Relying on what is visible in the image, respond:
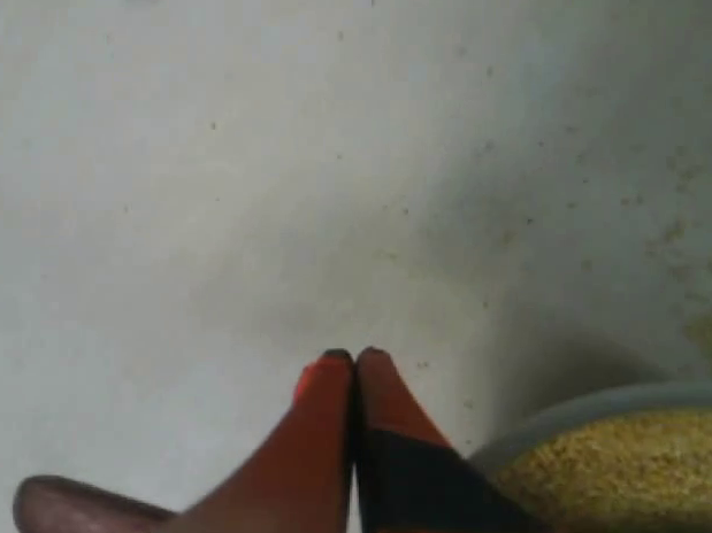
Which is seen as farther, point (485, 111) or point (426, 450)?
point (485, 111)

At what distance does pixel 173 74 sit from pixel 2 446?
0.428 feet

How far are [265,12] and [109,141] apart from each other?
6.3 cm

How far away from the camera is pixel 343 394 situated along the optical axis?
9.6 cm

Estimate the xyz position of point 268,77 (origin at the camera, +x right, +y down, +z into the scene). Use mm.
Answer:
(-26, -57, 168)

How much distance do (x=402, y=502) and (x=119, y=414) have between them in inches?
5.41

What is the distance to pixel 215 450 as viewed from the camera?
174mm

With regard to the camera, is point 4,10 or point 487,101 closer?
point 487,101

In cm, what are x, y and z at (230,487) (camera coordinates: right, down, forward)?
(-1.5, 2.7, 7.0)

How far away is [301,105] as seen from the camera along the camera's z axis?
16.7 cm

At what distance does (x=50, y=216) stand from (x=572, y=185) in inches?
6.25

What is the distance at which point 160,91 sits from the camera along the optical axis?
0.174 metres

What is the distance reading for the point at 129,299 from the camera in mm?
177

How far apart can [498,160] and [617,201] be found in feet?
0.108

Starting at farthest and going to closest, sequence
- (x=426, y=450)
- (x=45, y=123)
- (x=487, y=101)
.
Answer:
1. (x=45, y=123)
2. (x=487, y=101)
3. (x=426, y=450)

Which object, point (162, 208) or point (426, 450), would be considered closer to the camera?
point (426, 450)

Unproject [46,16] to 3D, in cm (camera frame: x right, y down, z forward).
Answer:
(-9.9, -8.0, 17.9)

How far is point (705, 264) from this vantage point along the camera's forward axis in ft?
0.493

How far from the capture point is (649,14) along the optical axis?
151mm

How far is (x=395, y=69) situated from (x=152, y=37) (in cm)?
7.7

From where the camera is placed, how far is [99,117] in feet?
0.581

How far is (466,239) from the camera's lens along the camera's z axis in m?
0.160

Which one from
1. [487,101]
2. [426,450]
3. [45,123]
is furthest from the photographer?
[45,123]
